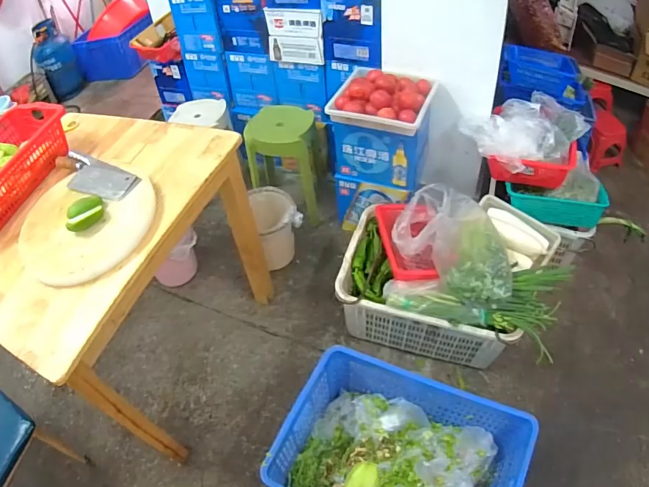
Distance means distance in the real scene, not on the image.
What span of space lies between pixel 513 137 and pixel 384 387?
32.94 inches

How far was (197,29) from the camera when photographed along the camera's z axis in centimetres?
144.3

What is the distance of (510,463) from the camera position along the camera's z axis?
102.6cm

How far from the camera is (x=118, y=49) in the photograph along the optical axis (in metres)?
2.120

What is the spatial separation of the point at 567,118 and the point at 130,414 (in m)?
1.551

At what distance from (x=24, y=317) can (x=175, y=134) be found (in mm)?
601

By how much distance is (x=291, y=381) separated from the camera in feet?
4.471

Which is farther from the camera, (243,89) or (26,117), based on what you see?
(243,89)

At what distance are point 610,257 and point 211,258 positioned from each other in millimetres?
1654

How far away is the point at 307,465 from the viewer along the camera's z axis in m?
1.072

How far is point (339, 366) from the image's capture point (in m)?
1.138

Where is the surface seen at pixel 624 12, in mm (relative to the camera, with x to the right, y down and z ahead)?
(1631, -1260, 1815)

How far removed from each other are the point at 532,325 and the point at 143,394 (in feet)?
3.916

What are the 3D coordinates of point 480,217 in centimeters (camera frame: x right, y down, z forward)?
(44.3, -7.4, 123.0)

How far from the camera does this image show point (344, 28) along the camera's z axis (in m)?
1.357

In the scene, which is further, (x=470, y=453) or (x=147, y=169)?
(x=470, y=453)

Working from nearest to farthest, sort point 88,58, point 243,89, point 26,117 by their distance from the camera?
point 26,117
point 243,89
point 88,58

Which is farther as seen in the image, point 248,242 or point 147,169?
point 248,242

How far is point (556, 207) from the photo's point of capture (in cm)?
138.2

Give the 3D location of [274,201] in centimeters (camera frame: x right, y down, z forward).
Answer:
(-17.5, -14.5, 155.8)

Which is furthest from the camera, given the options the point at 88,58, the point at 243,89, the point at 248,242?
the point at 88,58

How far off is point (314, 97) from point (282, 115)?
0.506 feet

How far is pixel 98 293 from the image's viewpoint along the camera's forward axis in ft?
2.548
